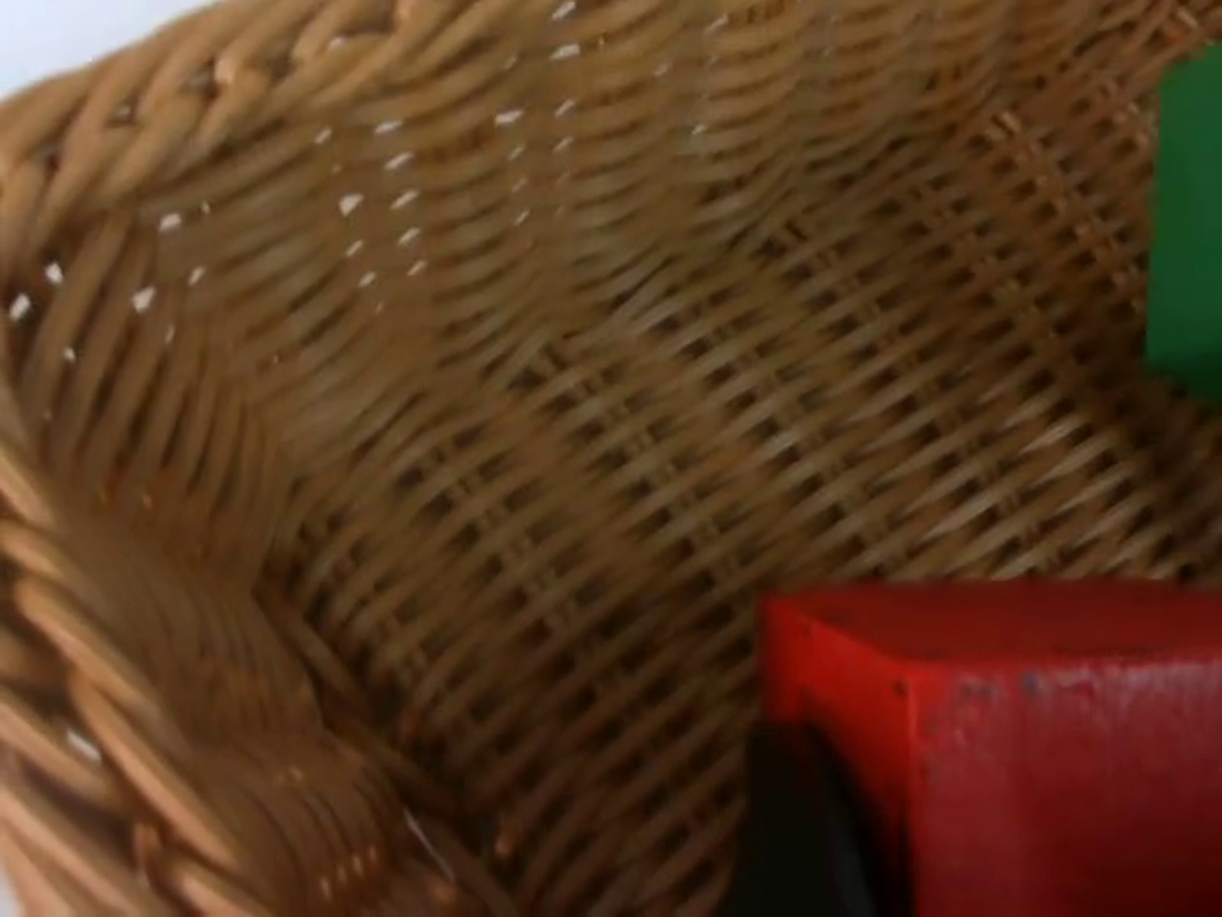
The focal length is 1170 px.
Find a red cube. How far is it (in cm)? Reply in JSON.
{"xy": [1012, 734], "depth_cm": 9.8}
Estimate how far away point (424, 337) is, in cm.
15.8
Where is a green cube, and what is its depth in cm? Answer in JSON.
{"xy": [1188, 218], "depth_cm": 16.0}
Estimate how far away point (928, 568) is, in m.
0.177
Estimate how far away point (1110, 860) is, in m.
0.099
